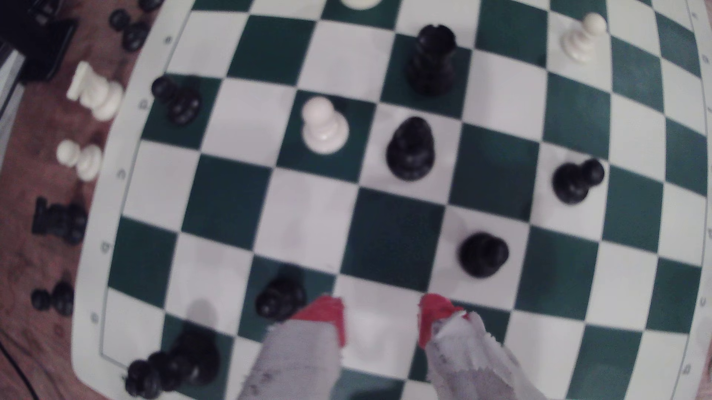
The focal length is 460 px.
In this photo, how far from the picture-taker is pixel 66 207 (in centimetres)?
17.8

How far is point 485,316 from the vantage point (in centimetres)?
18.1

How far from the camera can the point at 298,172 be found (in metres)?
0.19

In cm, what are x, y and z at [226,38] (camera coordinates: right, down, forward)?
(-7.3, -8.5, 20.1)

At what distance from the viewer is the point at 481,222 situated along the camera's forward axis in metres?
0.19

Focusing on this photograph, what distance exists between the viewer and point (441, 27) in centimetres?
16.3

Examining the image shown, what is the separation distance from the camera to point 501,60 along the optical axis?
7.73 inches

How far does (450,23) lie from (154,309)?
19.3 cm

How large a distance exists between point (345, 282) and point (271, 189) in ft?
0.16

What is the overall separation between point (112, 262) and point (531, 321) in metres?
0.20

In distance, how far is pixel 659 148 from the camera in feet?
0.62

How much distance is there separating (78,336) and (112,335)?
2.7 cm

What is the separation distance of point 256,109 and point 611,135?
0.17m

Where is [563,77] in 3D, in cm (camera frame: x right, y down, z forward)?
(9.1, -6.4, 19.5)

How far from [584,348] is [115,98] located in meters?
0.26

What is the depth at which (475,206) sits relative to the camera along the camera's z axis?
0.19m

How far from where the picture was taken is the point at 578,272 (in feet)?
0.60

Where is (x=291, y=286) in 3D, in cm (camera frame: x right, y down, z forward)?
(-3.2, 3.0, 17.6)

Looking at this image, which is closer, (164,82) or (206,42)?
(164,82)
